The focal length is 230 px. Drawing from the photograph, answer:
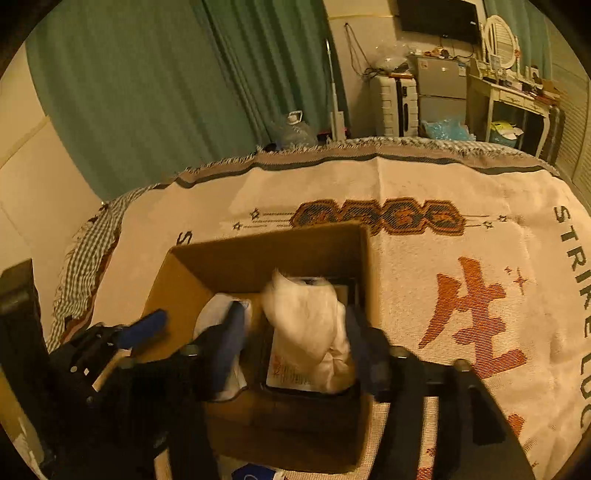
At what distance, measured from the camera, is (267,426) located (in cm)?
18.5

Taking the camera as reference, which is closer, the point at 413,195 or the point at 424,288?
the point at 424,288

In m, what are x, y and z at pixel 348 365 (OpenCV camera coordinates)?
(0.040, 0.089, 0.152)

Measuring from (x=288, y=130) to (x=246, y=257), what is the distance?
1460mm

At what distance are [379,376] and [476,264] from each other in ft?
0.84

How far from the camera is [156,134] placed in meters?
0.94

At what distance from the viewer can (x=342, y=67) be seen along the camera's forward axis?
1.38 m

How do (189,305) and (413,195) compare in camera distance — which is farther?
(413,195)

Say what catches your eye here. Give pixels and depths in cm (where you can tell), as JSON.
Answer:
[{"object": "dressing table", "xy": [513, 100]}, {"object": "open cardboard box", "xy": [236, 259], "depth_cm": 23.6}, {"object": "suitcase", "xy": [395, 107], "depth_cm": 121.9}, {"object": "small fridge", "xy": [440, 89], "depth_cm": 102.4}, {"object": "cream blanket", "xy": [462, 259], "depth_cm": 23.9}]

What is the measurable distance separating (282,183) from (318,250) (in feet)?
0.76

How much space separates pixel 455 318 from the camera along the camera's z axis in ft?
0.67

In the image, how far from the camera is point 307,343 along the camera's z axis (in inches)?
6.49

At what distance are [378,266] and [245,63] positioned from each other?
2060 millimetres

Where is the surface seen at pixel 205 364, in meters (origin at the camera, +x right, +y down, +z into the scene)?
(-0.038, 0.050, 0.083)

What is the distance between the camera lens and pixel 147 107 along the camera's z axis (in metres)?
0.84

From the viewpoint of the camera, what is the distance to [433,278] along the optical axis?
23.9cm

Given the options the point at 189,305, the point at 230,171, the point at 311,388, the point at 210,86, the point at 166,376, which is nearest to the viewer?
the point at 166,376

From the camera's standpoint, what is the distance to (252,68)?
4.879 feet
